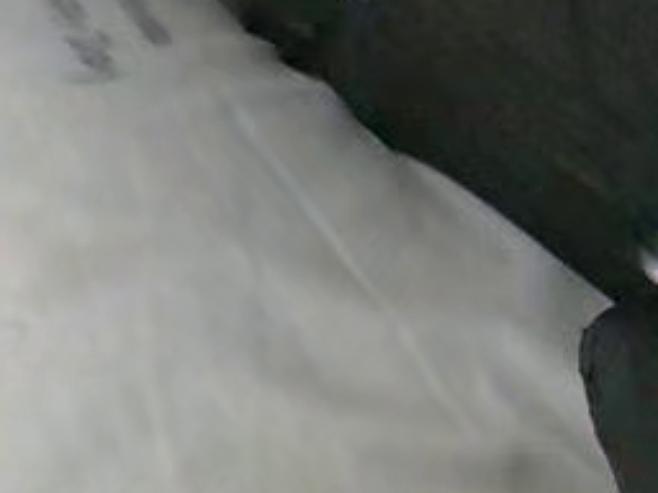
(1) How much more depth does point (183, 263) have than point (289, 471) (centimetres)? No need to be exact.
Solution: 6
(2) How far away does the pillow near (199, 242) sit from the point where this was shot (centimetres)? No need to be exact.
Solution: 39
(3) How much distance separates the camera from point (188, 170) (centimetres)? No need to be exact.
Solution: 43
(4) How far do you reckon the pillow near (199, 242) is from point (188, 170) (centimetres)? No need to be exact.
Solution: 5
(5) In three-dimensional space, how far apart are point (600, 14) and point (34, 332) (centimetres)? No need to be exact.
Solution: 24
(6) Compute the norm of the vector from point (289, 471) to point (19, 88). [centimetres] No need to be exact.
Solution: 26
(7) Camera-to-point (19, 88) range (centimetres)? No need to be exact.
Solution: 49
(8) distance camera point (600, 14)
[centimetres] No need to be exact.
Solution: 40
